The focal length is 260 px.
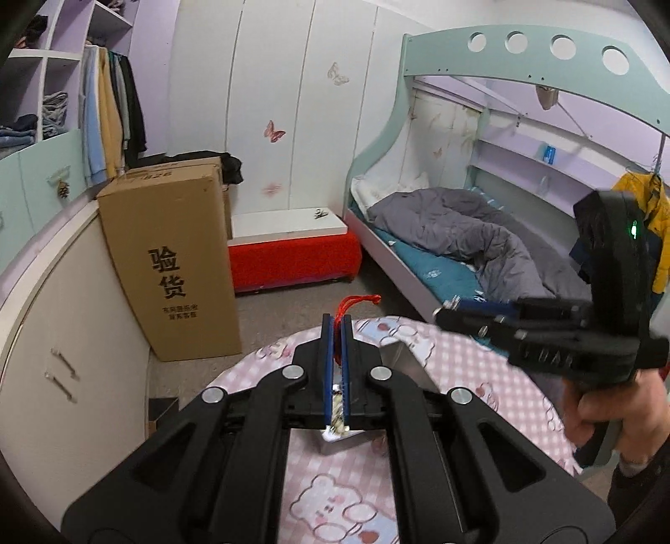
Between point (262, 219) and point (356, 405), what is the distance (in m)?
1.483

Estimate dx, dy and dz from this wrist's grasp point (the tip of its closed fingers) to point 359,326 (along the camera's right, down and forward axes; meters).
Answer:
(0.037, 0.079, 0.288)

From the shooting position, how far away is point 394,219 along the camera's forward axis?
1375 millimetres

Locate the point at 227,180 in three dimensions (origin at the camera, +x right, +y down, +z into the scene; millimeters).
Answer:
(-531, -372, 1134)

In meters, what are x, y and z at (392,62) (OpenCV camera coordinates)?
(0.357, -1.251, 1.278)

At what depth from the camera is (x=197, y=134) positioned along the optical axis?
1.141m

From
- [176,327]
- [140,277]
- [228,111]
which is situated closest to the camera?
[140,277]

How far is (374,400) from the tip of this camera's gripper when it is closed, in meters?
0.063

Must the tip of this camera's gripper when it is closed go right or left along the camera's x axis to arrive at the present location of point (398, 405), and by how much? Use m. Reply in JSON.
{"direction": "right", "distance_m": 0.017}

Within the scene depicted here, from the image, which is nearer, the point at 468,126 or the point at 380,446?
the point at 380,446

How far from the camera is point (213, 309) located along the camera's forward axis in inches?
37.30

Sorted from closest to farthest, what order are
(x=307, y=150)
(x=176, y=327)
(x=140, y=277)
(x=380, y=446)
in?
(x=380, y=446) < (x=140, y=277) < (x=176, y=327) < (x=307, y=150)

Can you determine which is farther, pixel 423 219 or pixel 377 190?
pixel 377 190

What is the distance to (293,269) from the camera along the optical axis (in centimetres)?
142.9

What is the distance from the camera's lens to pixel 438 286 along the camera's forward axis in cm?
102.1

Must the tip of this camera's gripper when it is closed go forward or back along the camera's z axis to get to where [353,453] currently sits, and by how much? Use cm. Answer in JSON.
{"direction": "forward", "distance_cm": 10.8}

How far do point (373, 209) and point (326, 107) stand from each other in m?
0.671

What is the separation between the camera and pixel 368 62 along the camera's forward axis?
1.242 m

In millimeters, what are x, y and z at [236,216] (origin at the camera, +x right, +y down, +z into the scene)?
(-595, -243, 1445)

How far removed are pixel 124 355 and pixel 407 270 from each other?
1.257 m

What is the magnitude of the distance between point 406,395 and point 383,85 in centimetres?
174.2

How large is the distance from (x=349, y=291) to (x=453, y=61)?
1.481m

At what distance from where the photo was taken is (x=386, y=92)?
139.3 cm

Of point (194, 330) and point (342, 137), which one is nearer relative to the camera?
point (194, 330)

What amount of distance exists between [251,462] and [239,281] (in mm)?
1378

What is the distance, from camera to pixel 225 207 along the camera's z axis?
3.679 ft

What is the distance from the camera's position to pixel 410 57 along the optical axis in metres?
1.214
